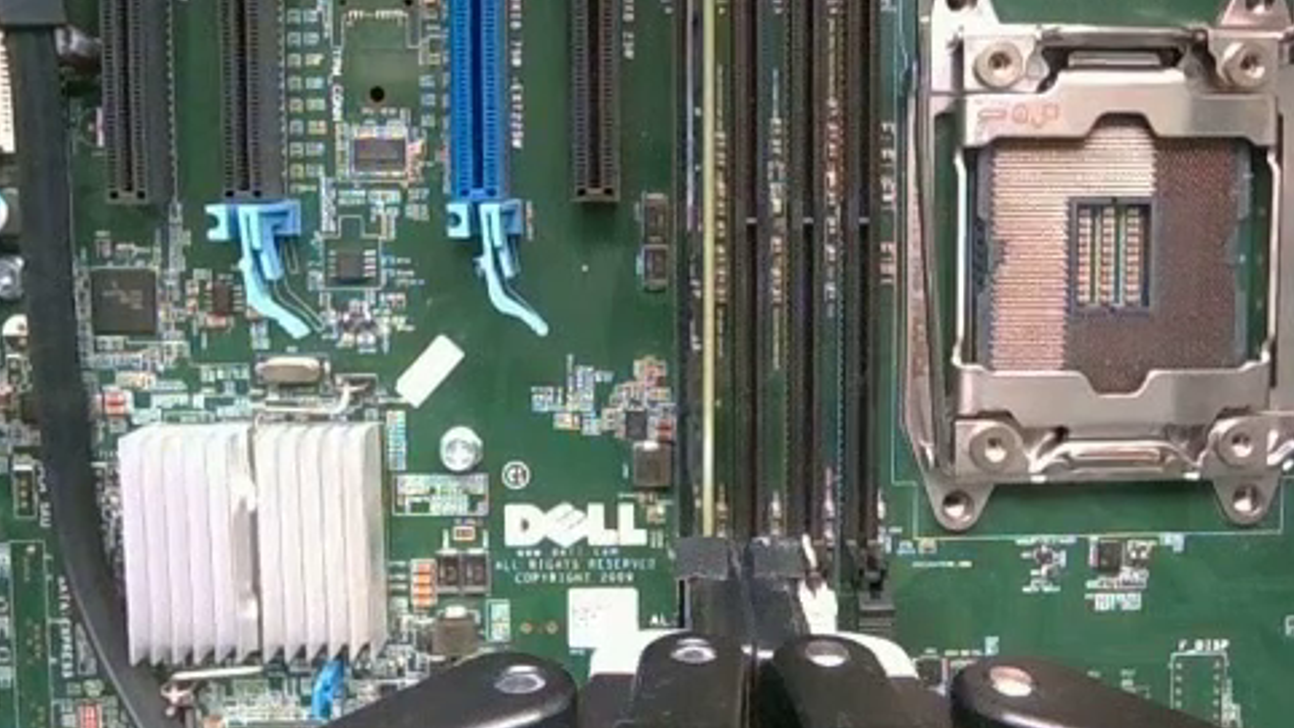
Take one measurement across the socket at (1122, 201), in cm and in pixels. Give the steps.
Actual size: about 8.5 cm
Endpoints: (1119, 481), (1125, 22)
Apparent size = sqrt((1125 - 1119)^2 + (481 - 22)^2) = 459 px
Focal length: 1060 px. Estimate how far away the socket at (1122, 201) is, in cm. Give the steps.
Depth = focal length * actual size / apparent size = 1060 * 8.5 / 459 = 19.6 cm
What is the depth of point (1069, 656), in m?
0.203
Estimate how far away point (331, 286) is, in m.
0.195
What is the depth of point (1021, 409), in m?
0.195
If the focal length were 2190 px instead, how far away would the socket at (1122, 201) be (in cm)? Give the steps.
Depth = focal length * actual size / apparent size = 2190 * 8.5 / 459 = 40.6 cm
